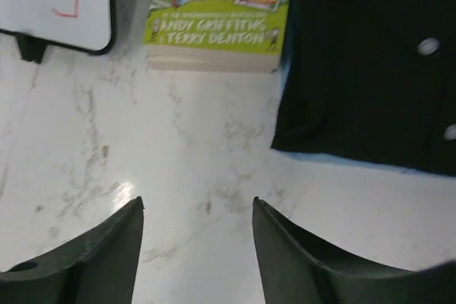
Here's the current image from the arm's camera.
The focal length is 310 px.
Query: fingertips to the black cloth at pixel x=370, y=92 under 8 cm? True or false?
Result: False.
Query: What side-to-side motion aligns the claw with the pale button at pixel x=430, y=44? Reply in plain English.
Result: Measured left/right from the fingertips, the pale button at pixel x=430, y=44 sits 18.2 cm right.
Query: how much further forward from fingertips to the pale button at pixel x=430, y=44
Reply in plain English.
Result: Along the tool axis, the pale button at pixel x=430, y=44 sits beyond the tool tip by 14.4 cm.
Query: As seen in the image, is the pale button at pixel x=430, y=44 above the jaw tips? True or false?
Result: True.
